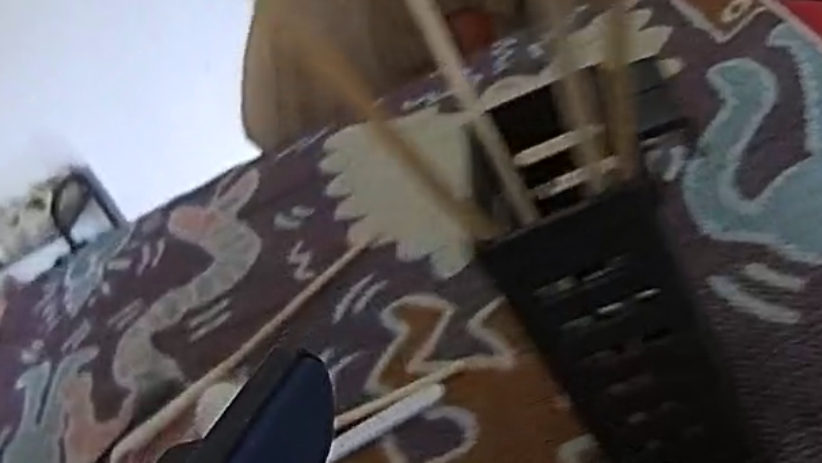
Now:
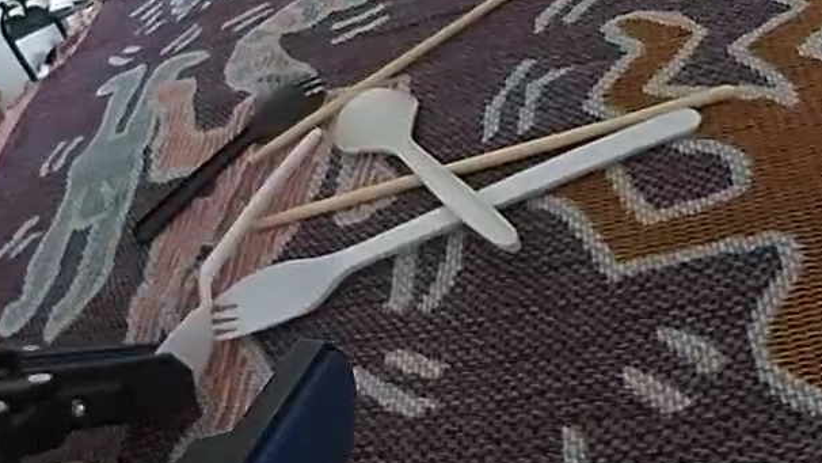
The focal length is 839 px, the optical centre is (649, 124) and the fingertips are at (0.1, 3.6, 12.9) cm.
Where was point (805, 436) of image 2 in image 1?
out of view
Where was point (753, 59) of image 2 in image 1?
[484, 332]
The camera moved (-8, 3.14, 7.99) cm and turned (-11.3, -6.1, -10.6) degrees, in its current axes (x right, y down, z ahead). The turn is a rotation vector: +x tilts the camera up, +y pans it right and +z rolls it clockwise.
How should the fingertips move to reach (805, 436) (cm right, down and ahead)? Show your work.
Match in image 1: out of view, so can't triangulate
Depth ≈ 18.0 cm
Right of the camera ≈ 3.5 cm
Down from the camera ≈ 7.1 cm
From the fingertips = (right, down, depth) - fingertips = (3.5, 7.1, 18.0) - (0.1, 3.6, 12.9) = (3.4, 3.5, 5.1) cm
Between the fingers? no
